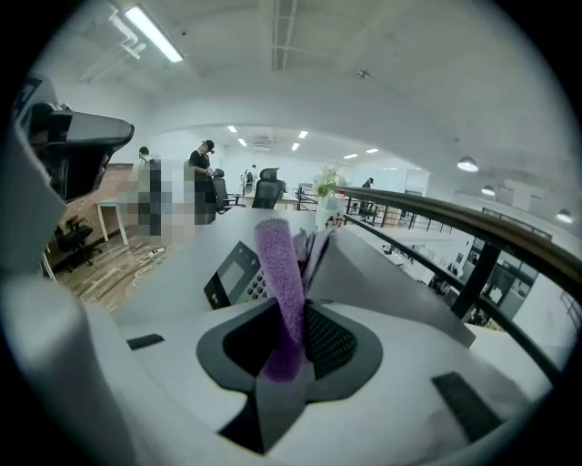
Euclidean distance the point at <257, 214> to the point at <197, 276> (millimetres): 686
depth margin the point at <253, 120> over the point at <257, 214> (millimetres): 1315
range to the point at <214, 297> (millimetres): 207
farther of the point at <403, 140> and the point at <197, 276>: point at <403, 140>
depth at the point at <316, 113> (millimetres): 2323
